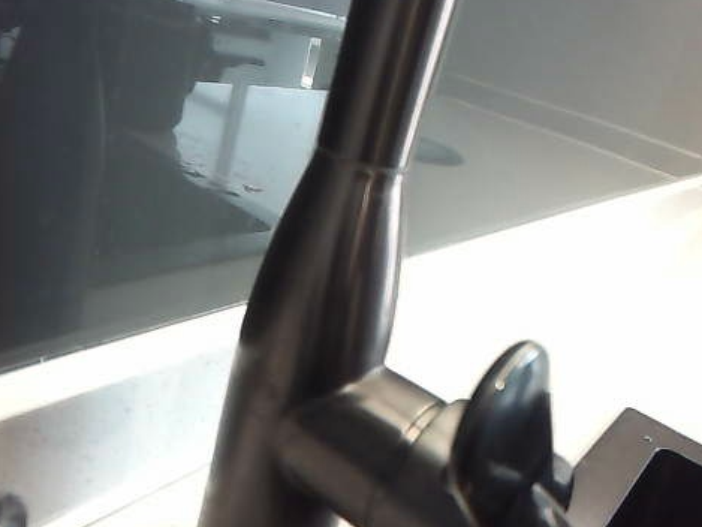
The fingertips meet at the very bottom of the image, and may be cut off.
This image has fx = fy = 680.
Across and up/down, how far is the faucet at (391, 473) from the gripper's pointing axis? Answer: 2.1 centimetres to the right, 4.4 centimetres down
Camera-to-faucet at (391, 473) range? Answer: ~15.9 centimetres
